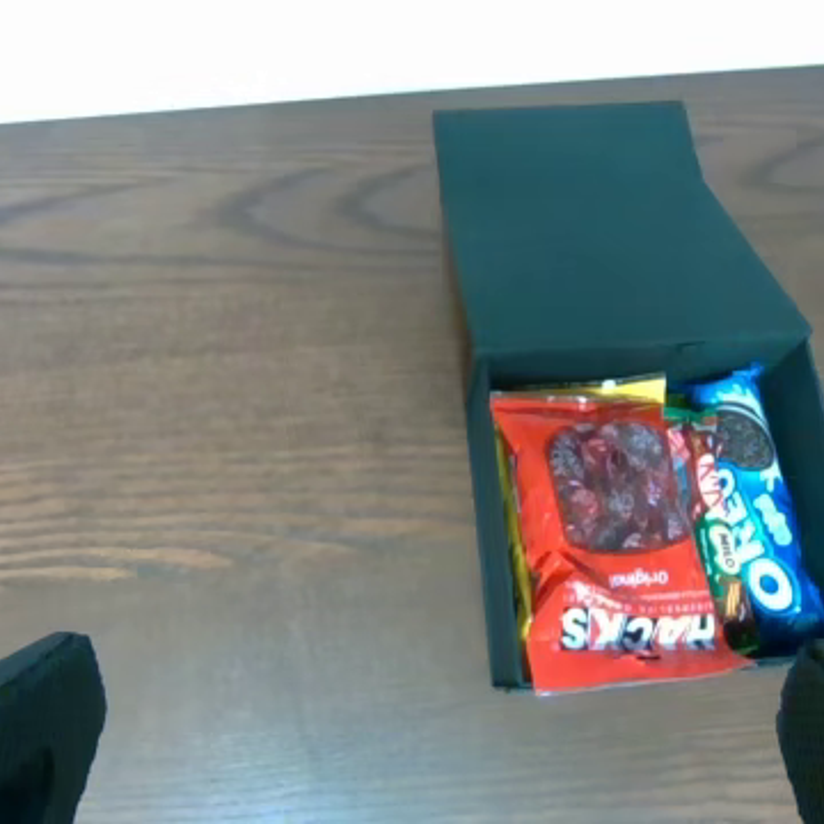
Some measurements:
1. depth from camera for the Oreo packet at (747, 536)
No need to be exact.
431 millimetres
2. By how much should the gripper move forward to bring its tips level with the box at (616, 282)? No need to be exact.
382 millimetres
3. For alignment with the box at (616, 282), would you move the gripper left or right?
right
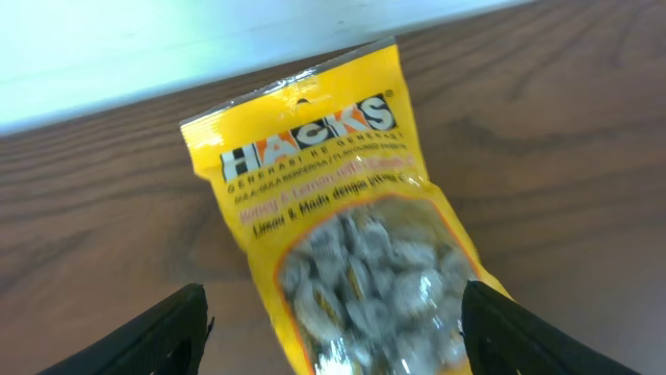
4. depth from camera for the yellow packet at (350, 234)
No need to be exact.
142 millimetres
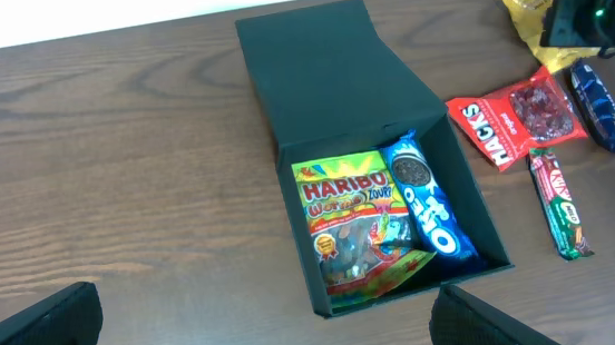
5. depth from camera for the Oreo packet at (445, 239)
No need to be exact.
407 millimetres
